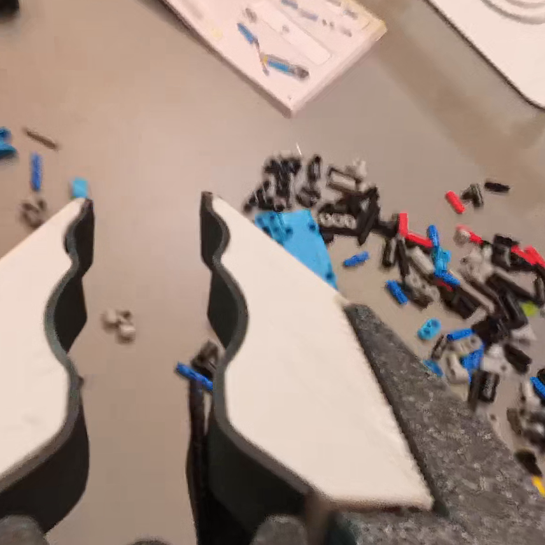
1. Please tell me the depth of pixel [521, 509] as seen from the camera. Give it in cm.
7.2 cm
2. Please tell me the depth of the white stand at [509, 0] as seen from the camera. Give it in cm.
46.8 cm
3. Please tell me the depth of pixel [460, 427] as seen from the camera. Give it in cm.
8.1 cm
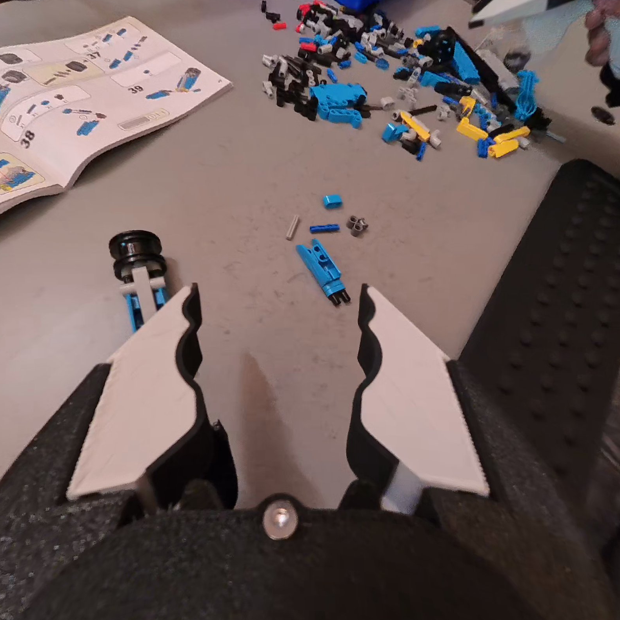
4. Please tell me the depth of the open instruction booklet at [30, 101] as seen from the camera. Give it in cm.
21.6 cm
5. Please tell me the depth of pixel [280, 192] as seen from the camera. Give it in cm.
26.2 cm
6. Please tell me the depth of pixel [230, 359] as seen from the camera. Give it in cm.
19.6 cm
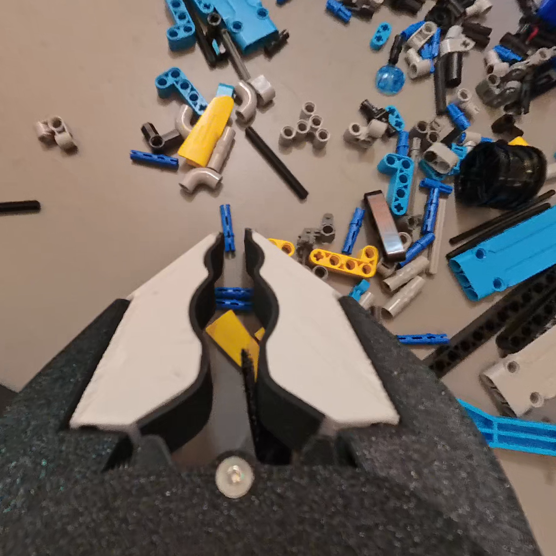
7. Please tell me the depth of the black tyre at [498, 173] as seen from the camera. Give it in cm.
15.7 cm
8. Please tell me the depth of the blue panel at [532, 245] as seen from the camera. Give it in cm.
17.8 cm
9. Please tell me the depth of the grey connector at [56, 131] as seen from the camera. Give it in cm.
14.5 cm
